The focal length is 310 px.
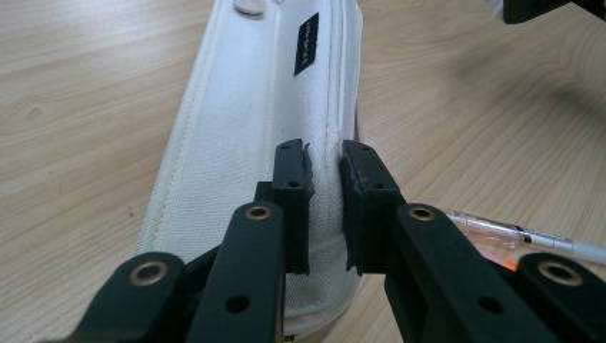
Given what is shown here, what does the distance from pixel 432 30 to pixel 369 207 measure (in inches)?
12.28

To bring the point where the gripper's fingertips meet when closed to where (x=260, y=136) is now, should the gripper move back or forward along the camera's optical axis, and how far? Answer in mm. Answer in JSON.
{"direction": "forward", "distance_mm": 80}

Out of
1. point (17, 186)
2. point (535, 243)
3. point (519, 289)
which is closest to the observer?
point (519, 289)

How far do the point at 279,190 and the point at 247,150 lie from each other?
0.11 meters

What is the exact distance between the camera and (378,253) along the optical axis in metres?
0.09

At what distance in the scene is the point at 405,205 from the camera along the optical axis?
7.9 centimetres

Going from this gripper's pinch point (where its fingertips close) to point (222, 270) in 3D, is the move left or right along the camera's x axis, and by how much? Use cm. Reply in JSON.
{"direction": "left", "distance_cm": 2.5}

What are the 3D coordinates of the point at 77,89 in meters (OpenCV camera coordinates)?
(-0.145, -0.053, 0.197)

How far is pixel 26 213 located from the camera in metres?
0.15

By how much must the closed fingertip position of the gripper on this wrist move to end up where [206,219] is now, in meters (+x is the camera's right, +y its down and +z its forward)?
(-0.060, 0.023, 0.051)

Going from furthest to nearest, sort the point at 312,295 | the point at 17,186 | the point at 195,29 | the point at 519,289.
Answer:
the point at 195,29
the point at 17,186
the point at 312,295
the point at 519,289

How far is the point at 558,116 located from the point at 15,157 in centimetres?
41.5

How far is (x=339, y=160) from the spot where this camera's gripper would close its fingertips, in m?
0.009

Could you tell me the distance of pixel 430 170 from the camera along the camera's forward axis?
0.723ft

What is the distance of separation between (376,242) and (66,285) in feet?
0.47

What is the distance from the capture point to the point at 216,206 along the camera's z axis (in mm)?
166

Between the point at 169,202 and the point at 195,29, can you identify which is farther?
the point at 195,29

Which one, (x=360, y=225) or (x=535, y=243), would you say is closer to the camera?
(x=360, y=225)

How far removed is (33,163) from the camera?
16.7cm

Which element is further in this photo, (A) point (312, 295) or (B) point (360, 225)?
(A) point (312, 295)

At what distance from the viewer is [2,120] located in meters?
0.18

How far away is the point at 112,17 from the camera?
0.779 feet

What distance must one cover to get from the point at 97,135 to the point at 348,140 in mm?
153

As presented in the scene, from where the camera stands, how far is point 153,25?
24.3 cm

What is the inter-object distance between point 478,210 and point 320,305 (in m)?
0.15

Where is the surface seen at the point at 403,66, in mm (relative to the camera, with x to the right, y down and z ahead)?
(91, -96, 280)

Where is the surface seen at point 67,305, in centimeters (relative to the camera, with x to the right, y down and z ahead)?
(-10.5, 5.9, 13.7)
